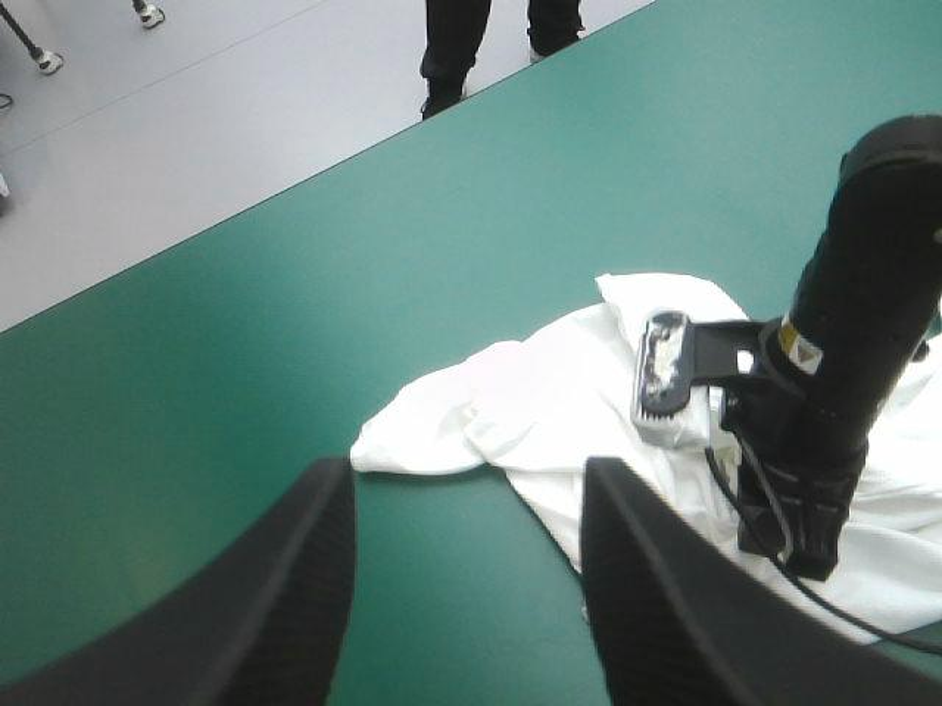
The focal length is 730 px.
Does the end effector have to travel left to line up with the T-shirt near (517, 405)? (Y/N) N.
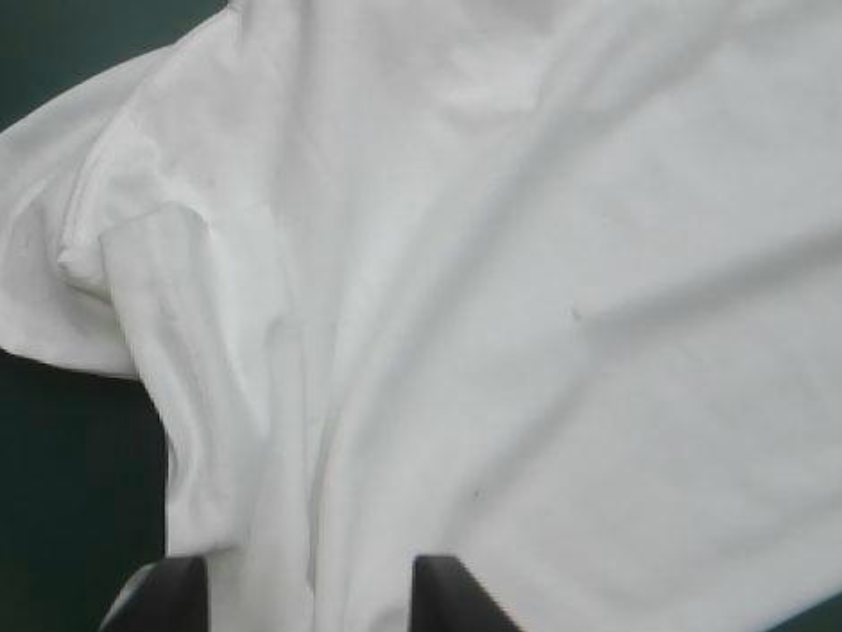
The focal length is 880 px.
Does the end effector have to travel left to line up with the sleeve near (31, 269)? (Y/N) Y.
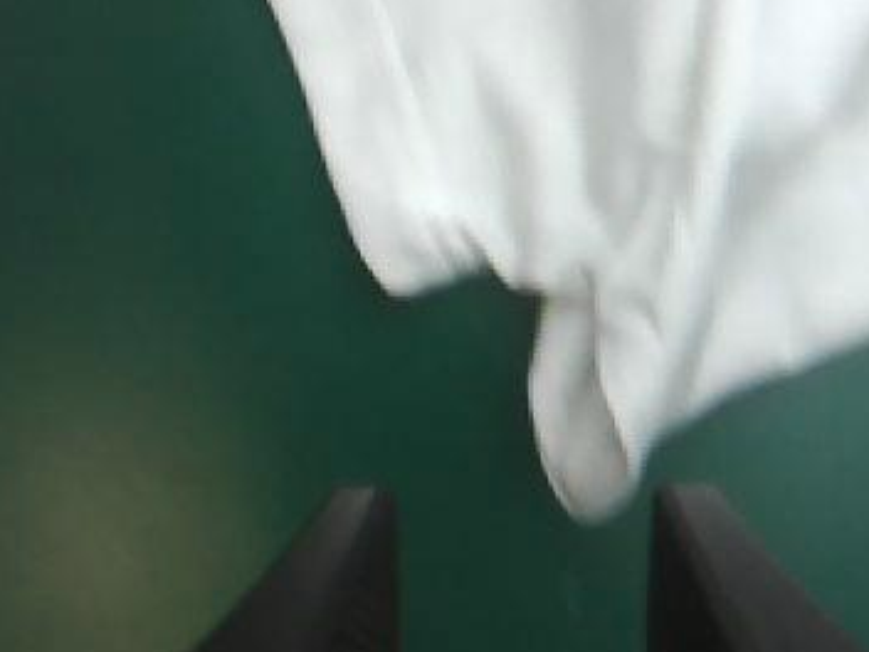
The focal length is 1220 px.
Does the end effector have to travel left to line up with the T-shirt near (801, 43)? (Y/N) N.
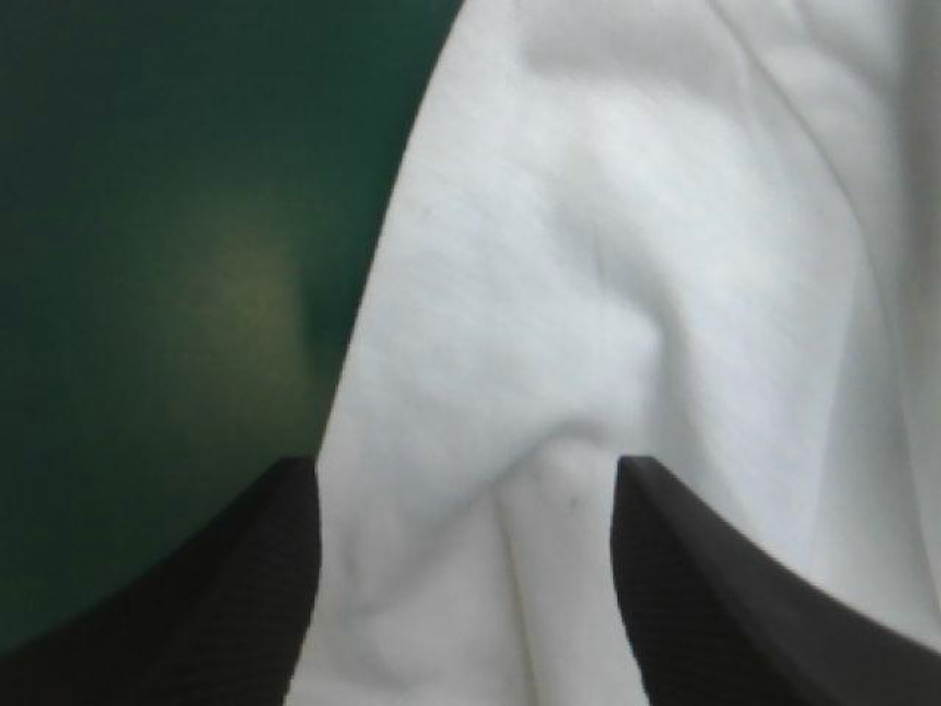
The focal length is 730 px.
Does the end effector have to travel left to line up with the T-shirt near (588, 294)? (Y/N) N.
